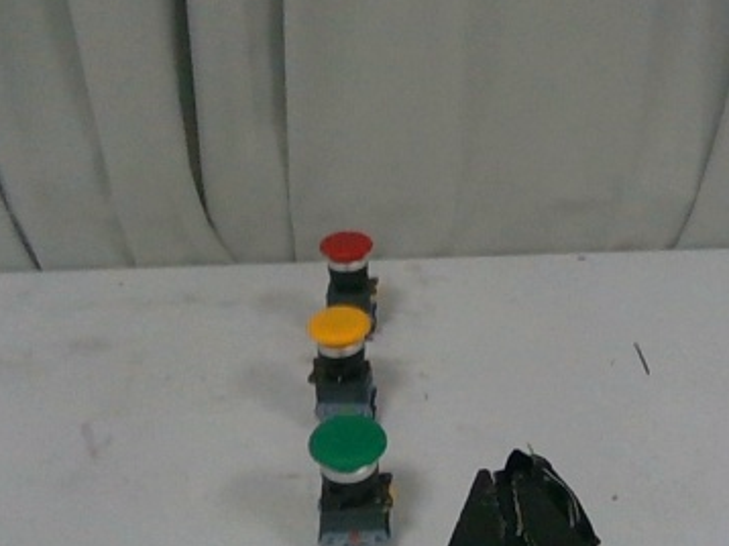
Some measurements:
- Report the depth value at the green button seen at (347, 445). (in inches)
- Maybe 15.5 in.
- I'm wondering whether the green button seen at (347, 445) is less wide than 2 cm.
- no
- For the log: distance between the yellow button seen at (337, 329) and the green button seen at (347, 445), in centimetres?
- Best guess: 10.7 cm.
